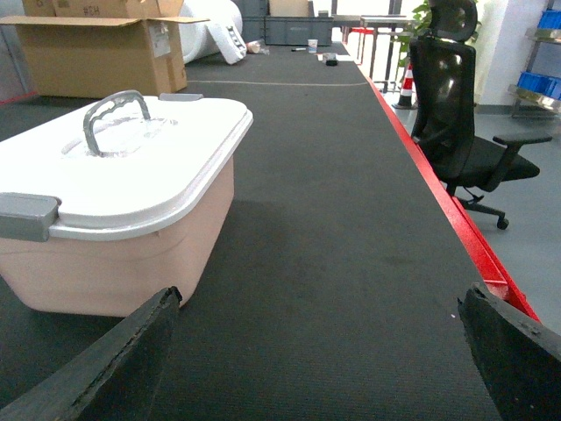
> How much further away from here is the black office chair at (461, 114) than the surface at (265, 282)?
about 107 cm
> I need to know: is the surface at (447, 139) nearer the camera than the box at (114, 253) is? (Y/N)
N
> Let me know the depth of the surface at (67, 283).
about 33 cm
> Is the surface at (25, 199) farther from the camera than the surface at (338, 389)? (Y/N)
N
